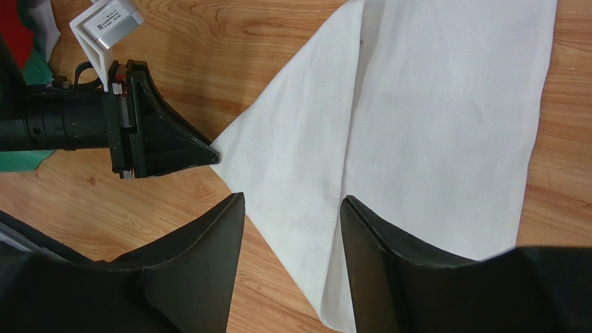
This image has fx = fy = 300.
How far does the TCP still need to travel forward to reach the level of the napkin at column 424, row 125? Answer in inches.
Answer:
4.8 inches
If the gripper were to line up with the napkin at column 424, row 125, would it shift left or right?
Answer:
Right
